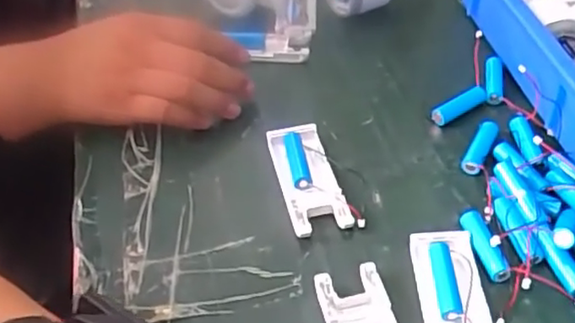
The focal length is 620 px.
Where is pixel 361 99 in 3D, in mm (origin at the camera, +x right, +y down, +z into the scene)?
(64, -53, 523)

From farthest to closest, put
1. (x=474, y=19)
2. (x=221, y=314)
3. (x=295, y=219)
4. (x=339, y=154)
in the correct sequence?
(x=474, y=19)
(x=339, y=154)
(x=295, y=219)
(x=221, y=314)

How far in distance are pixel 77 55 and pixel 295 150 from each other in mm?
183

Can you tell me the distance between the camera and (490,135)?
0.466 metres

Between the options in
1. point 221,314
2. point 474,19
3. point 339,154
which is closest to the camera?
point 221,314

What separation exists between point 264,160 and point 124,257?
124 mm

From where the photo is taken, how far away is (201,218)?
1.438 feet

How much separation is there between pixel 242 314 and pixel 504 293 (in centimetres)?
16.1

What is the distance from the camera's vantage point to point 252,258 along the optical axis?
1.339 feet

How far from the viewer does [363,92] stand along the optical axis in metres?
0.529

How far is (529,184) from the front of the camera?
1.377 ft

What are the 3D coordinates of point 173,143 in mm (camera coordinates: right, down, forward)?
(-87, -14, 485)

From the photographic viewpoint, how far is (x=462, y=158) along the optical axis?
1.506 feet

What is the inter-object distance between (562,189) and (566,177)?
0.067 feet

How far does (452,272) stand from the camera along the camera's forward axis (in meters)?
0.385

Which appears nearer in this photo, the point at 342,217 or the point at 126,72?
the point at 342,217

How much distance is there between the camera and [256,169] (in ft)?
1.536

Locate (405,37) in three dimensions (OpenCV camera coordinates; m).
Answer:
(0.113, -0.118, 0.577)

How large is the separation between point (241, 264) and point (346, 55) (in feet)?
0.822

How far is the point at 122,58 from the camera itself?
47.6 centimetres

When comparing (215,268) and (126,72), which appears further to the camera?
(126,72)

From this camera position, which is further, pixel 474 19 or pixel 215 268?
pixel 474 19

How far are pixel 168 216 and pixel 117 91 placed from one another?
0.110m
